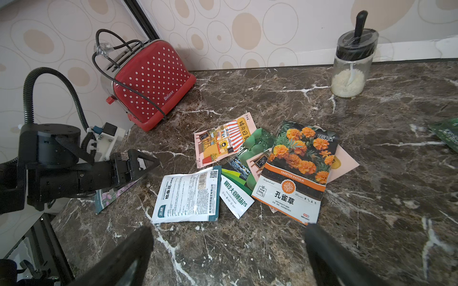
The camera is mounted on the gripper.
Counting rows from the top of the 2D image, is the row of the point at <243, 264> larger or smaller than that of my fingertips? Larger
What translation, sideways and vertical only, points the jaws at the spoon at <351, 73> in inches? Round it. 10 inches right / 2 inches up
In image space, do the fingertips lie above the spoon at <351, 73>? No
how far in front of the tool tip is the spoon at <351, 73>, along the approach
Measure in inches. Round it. Around 11 inches
